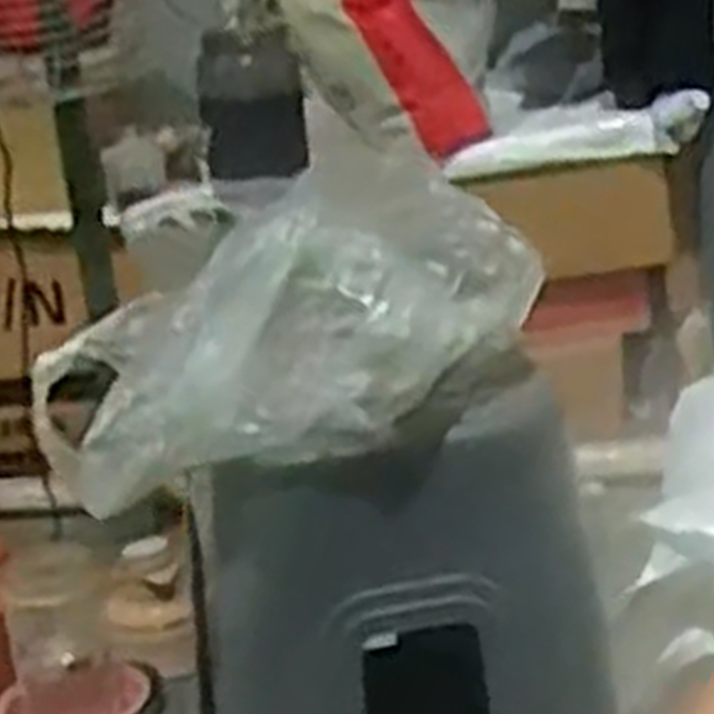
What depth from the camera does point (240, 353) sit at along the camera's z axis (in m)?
0.840

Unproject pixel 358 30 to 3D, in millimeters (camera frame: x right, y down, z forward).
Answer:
(3, -426, 2097)

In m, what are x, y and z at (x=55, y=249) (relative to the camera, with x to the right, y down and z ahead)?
(-0.398, -0.140, 2.109)

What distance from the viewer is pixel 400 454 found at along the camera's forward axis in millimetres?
900

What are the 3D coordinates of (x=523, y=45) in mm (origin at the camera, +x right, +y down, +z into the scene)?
(243, -452, 2311)

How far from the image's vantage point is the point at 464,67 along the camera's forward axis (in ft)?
7.263

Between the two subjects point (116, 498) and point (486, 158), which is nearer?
point (116, 498)

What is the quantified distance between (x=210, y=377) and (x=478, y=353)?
0.189 meters

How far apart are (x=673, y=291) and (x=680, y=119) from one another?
25.7 centimetres

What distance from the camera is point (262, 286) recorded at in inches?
33.46

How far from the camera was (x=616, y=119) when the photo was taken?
2.176 meters

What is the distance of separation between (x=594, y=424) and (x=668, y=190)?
1.187 feet

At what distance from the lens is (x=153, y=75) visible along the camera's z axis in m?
2.313

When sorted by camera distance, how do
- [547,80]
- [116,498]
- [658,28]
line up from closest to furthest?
[116,498], [658,28], [547,80]

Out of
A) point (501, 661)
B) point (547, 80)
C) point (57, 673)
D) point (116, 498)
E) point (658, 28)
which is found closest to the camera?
point (116, 498)

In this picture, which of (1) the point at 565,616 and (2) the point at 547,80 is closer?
(1) the point at 565,616

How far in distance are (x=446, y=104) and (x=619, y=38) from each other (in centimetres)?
25.2

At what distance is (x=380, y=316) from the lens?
833mm

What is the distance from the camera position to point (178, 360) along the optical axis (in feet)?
2.772

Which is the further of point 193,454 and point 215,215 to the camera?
point 215,215

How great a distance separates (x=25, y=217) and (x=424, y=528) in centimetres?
100.5

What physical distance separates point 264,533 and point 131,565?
50.8cm

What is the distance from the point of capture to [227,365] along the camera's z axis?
84.3cm
